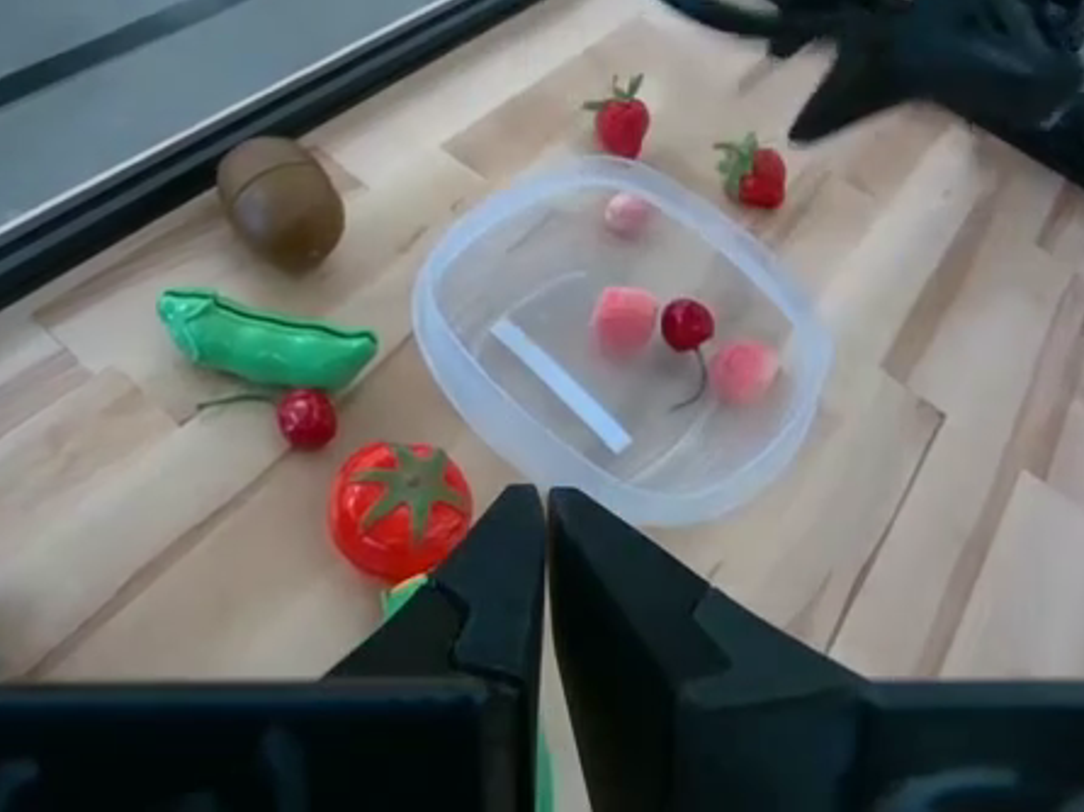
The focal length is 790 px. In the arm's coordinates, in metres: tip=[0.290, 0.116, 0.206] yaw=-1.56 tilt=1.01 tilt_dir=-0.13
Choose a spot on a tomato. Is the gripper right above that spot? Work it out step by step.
Tomato: pixel (399, 511)
Going straight down, the gripper lands at: (381, 788)
Offset right in the picture ≈ -0.004 m
Offset up in the picture ≈ 0.078 m
Picture right, in the arm's axes = (cos(yaw), sin(yaw)) = (cos(-1.56), sin(-1.56)) = (0.011, -1.000)
Picture up, in the arm's axes = (-sin(yaw), cos(yaw)) = (1.000, 0.011)
Move = offset right * picture right + offset up * picture up = -0.004 * (0.011, -1.000) + 0.078 * (1.000, 0.011) = (0.078, 0.005) m
New position = tip + move = (0.290, 0.116) + (0.078, 0.005) = (0.368, 0.121) m
Length of the move = sqrt(0.078^2 + 0.005^2) = 0.078 m
Lined up (within 0.02 m)? 0.078 >= 0.02, so no
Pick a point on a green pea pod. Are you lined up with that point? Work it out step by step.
Green pea pod: pixel (280, 351)
Going straight down, the gripper lands at: (381, 788)
Offset right in the picture ≈ -0.055 m
Offset up in the picture ≈ 0.155 m
Picture right, in the arm's axes = (cos(yaw), sin(yaw)) = (cos(-1.56), sin(-1.56)) = (0.011, -1.000)
Picture up, in the arm's axes = (-sin(yaw), cos(yaw)) = (1.000, 0.011)
Move = offset right * picture right + offset up * picture up = -0.055 * (0.011, -1.000) + 0.155 * (1.000, 0.011) = (0.154, 0.057) m
New position = tip + move = (0.290, 0.116) + (0.154, 0.057) = (0.444, 0.173) m
Length of the move = sqrt(0.154^2 + 0.057^2) = 0.164 m
Lined up (within 0.02 m)? 0.164 >= 0.02, so no
